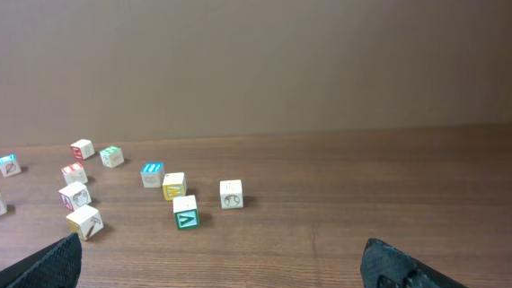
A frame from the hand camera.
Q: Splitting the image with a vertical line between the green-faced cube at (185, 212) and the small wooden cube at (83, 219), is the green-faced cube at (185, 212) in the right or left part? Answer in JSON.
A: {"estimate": "right"}
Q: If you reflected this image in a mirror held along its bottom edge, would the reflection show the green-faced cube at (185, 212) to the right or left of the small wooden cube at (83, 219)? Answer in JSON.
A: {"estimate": "right"}
